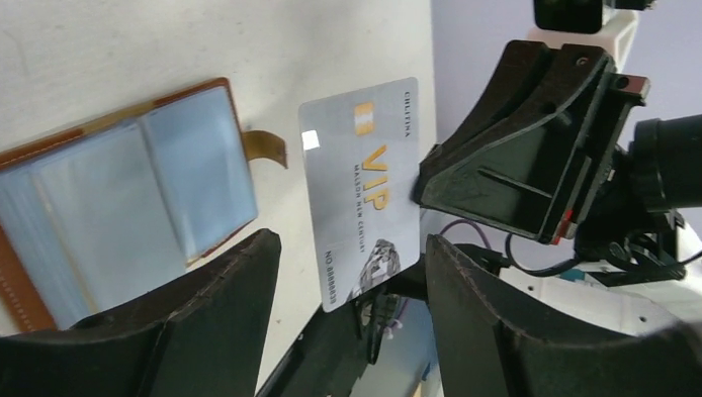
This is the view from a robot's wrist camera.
sensor-to-credit card at [363, 191] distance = 165 mm
estimated depth of the spot at pixel [358, 260] = 175 mm
the spot at pixel [422, 82]/the spot at pixel [614, 159] farther from lens = The spot at pixel [422, 82]
nearest to cam (the spot at pixel [144, 86]|the spot at pixel [366, 183]) = The spot at pixel [366, 183]
additional distance the spot at pixel [655, 211] beyond the spot at pixel [21, 55] = 92 mm
3D dist the spot at pixel [366, 183] to the spot at pixel [144, 86] = 150 mm
the spot at pixel [614, 159] / the credit card at [363, 191] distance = 190 mm
